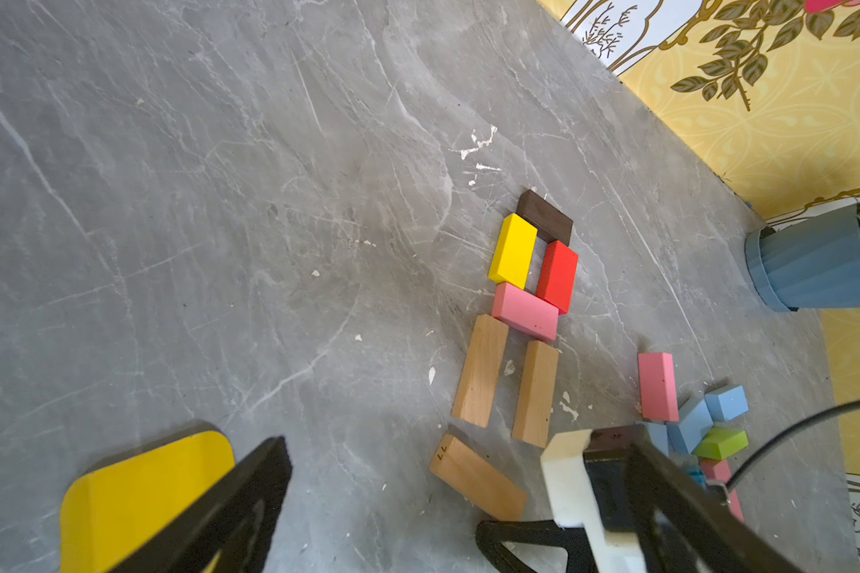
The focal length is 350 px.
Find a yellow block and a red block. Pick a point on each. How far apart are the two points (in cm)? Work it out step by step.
Yellow block: at (517, 237), depth ≈ 31.0 cm
Red block: at (555, 286), depth ≈ 31.8 cm
Difference across the image ≈ 5.6 cm
Depth difference = 31.8 - 31.0 = 0.8 cm
Straight-line distance = sqrt(difference across the image^2 + depth difference^2) = sqrt(5.6^2 + 0.8^2) = 5.7 cm
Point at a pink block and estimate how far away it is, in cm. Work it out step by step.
Location: (521, 309)
Opposite edges: (518, 329), (534, 295)
Span in pixels = sqrt((534 - 518)^2 + (329 - 295)^2) = 38 px
Actual span ≈ 3.2 cm
Depth = focal length * actual span / span in pixels = 350 * 3.2 / 38 = 29.5 cm
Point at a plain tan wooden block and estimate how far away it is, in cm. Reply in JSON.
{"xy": [459, 466], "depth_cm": 23.6}
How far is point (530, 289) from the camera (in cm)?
32.2
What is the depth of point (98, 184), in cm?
18.9
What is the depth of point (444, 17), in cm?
35.2
